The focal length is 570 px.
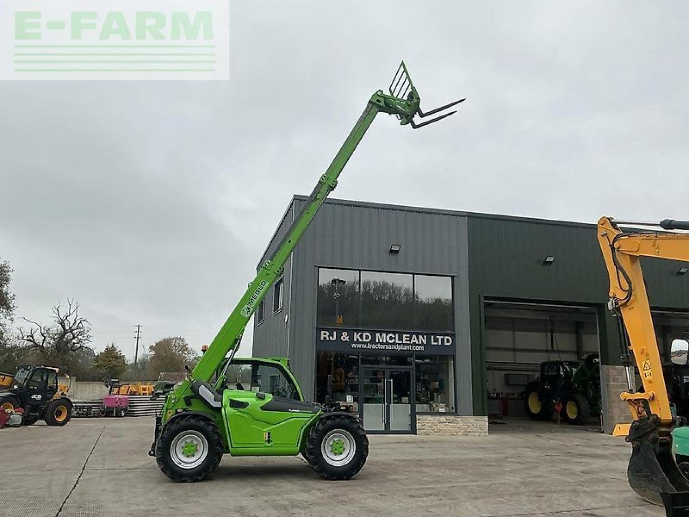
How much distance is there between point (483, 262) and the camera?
18.9 meters

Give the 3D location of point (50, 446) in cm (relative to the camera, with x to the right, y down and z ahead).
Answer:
(-721, 460, 1397)

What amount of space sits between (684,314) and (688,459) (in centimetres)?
1683

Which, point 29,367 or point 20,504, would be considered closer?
point 20,504

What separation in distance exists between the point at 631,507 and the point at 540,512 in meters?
1.51

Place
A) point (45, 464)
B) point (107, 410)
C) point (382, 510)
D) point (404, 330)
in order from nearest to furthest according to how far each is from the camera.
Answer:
point (382, 510) < point (45, 464) < point (404, 330) < point (107, 410)

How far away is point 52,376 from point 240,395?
47.2 feet

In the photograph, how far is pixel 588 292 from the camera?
19.6 metres

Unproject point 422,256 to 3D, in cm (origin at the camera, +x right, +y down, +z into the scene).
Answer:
(253, -6, 1839)

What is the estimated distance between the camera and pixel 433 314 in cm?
1825

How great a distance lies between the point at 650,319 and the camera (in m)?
8.06

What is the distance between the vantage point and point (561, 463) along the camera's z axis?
1237 cm

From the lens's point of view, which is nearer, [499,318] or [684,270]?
[684,270]

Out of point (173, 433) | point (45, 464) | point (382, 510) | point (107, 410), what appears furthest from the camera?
point (107, 410)

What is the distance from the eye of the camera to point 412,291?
1825 cm

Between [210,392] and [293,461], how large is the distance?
3065mm

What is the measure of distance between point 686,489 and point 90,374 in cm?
5155

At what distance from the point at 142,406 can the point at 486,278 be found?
59.9 ft

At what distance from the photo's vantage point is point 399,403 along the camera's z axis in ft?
57.2

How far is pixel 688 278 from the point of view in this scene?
20.5m

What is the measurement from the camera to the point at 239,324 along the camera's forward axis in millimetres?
10281

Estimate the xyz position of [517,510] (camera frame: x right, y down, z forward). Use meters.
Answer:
(2.26, 3.30, 7.46)

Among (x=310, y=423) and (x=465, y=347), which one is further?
(x=465, y=347)
